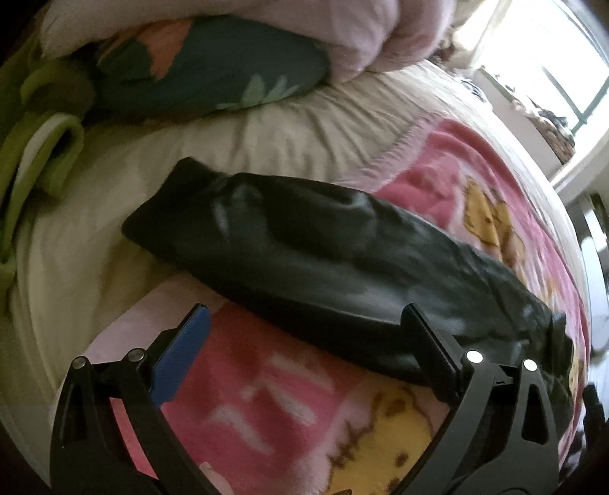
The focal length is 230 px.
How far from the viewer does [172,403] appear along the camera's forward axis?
4.20 inches

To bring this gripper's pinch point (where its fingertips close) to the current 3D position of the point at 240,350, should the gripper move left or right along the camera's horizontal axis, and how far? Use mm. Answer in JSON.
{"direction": "left", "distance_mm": 42}

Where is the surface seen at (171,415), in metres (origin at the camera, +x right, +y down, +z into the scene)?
(-0.086, 0.111, 0.102)

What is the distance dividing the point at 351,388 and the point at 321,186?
17.1cm

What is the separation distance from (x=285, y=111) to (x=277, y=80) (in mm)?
61

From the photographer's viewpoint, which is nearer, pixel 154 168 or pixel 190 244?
pixel 190 244

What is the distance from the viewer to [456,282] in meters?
0.19

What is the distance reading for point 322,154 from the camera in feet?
0.90

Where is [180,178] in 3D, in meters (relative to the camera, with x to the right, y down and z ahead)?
(-0.097, -0.050, 0.161)

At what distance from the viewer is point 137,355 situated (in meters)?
0.06

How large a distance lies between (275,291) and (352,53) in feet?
1.08

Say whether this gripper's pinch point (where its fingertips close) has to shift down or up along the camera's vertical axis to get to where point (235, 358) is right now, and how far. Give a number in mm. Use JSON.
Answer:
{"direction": "down", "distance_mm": 41}

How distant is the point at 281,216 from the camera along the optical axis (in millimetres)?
175

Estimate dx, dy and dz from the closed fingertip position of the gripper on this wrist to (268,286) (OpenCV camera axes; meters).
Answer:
(-0.022, -0.006, 0.018)

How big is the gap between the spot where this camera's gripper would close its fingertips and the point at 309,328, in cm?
2.9

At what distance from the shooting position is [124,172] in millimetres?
185

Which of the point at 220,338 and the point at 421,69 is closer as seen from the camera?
the point at 220,338

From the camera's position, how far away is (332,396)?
13.7 centimetres

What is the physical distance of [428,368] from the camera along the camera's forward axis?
0.253 feet

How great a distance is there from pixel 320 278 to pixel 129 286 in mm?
146

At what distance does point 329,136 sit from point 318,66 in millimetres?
114

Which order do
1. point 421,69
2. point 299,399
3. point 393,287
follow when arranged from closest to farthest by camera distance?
point 299,399 < point 393,287 < point 421,69

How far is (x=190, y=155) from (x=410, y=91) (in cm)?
59.2

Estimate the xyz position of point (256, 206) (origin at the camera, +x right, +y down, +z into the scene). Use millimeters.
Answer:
(-36, -27, 171)

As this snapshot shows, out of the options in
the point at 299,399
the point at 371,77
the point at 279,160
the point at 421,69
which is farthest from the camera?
the point at 421,69

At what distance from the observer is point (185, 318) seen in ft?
0.31

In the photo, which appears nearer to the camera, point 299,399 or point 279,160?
point 299,399
